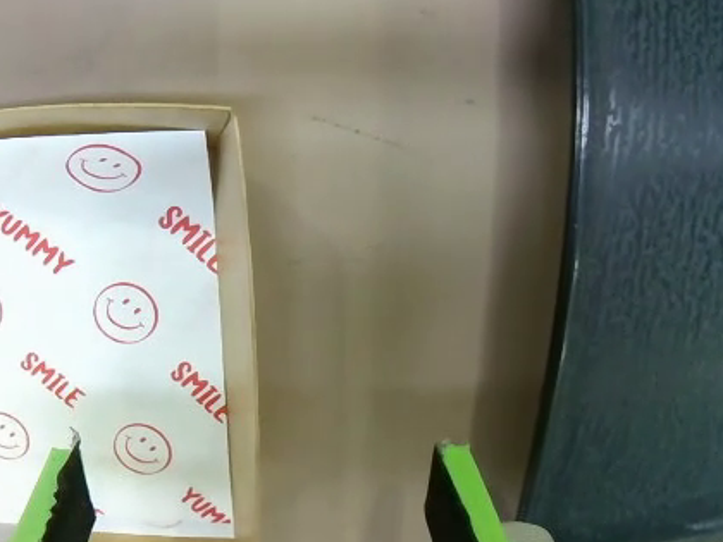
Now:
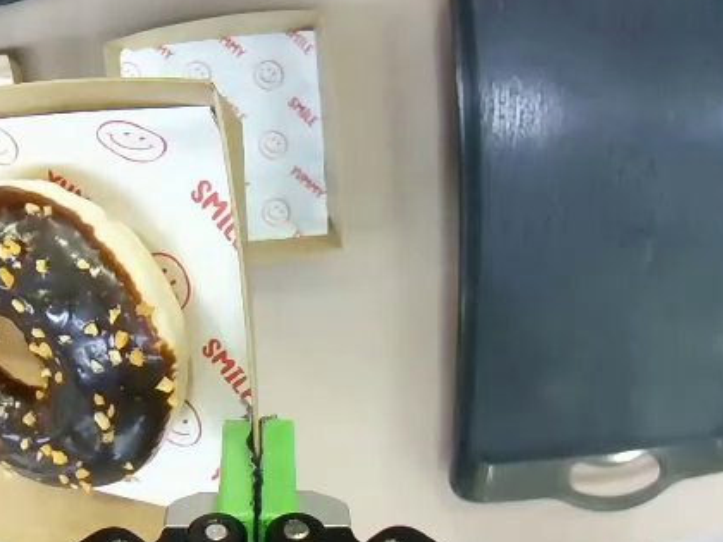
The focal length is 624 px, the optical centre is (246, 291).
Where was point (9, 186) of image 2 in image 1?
moved
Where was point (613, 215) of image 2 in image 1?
out of view
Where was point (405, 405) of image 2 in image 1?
[393, 418]
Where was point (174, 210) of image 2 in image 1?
moved
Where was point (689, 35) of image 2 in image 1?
out of view
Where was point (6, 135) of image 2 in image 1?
moved
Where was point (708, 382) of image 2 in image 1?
out of view
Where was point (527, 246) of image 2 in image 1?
[694, 12]
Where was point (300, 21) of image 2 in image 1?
out of view
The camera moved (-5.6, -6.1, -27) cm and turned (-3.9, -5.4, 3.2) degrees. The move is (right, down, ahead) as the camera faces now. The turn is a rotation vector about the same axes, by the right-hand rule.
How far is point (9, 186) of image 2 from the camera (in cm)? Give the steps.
Same point in image 1: it moved, so can't triangulate
Estimated depth ≈ 13.8 cm
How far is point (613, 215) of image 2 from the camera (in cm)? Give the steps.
Same point in image 1: out of view, so can't triangulate
Estimated depth ≈ 36.1 cm
